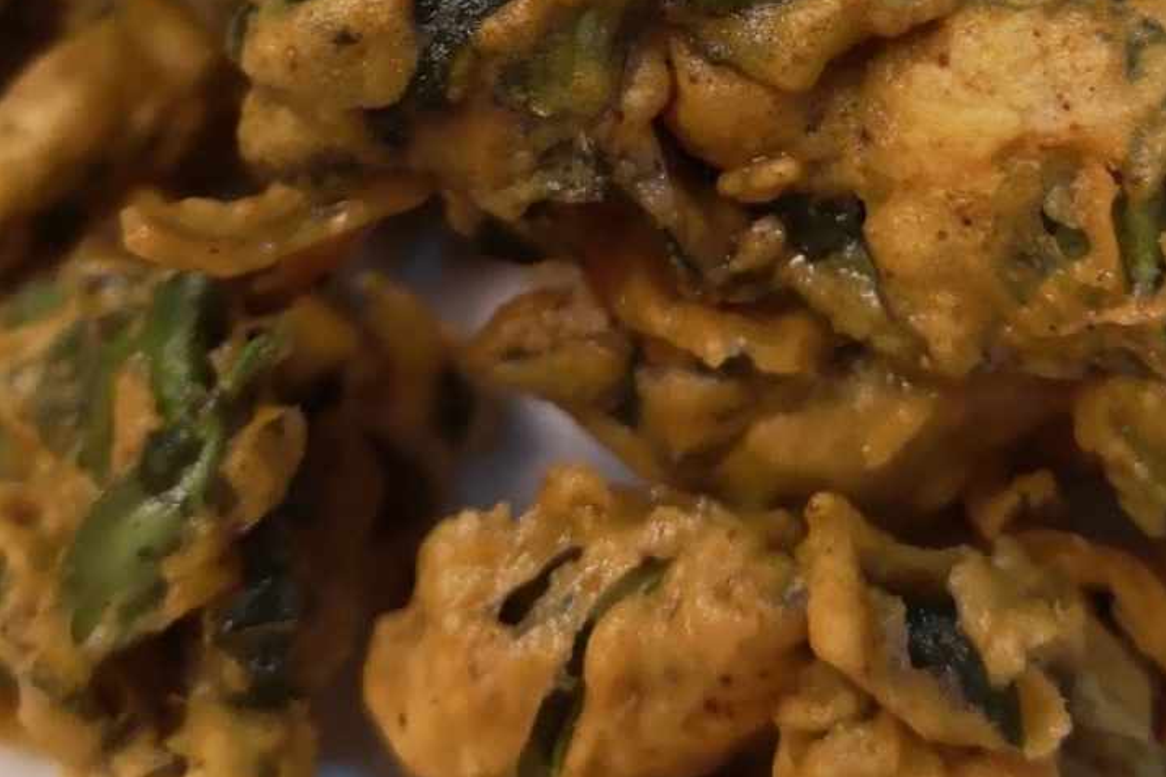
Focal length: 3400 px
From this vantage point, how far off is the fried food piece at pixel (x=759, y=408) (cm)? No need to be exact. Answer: About 22cm.
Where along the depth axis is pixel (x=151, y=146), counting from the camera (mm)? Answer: 244mm or so.
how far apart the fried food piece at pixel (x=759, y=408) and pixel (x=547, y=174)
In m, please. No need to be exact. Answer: ~0.02m
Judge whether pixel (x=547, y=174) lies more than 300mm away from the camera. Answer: No.
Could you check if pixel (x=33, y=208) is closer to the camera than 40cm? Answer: Yes.
